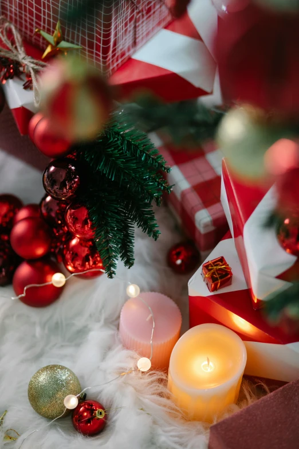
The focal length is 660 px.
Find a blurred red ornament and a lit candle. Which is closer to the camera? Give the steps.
Blurred red ornament: pixel (75, 98), depth ≈ 54.8 cm
Lit candle: pixel (207, 371), depth ≈ 60.5 cm
Depths: 54.8 < 60.5
Closer to the camera: blurred red ornament
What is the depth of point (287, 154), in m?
0.468
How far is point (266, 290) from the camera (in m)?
0.568
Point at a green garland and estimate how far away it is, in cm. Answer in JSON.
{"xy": [121, 188], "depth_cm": 63.3}
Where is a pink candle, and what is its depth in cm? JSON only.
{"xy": [144, 327], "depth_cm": 65.0}
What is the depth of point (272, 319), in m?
0.590
